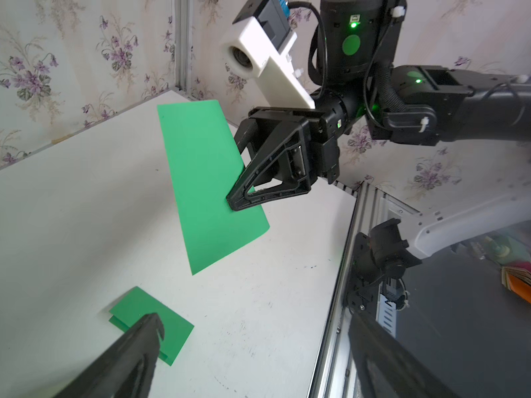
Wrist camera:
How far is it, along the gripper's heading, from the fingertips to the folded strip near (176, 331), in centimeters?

16.9 centimeters.

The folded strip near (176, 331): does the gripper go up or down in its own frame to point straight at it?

The gripper should go down.

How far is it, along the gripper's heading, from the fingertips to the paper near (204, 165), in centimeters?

9.8 centimeters.

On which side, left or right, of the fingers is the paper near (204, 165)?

Left!

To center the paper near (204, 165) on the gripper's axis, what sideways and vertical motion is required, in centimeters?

Go 3.9 centimeters left and 3.1 centimeters up.

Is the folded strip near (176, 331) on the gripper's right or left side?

That's left.

